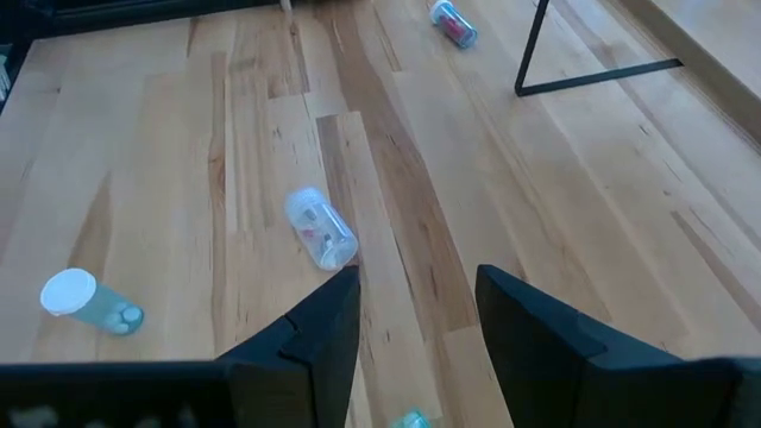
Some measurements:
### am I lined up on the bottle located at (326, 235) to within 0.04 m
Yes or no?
No

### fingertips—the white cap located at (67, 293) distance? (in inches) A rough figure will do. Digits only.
9

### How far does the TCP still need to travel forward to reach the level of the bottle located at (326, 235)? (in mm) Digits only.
164

